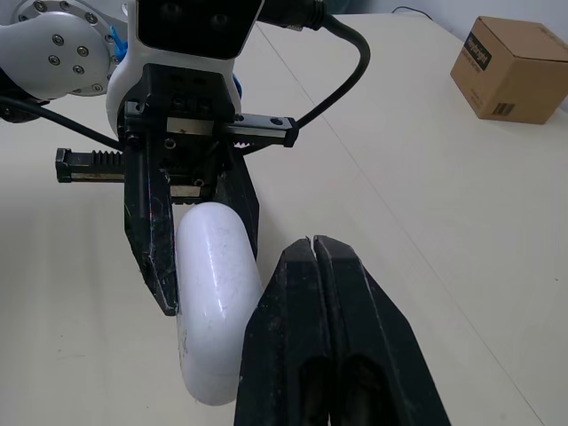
In terms of distance from the camera, by what margin does the surface at 114,61 exceed the surface at 422,375? about 14.4 centimetres
Can you tell how far the surface at 240,297 is from the camera? about 8.0 centimetres
the surface at 294,220 or the surface at 111,379 nearer to camera the surface at 111,379
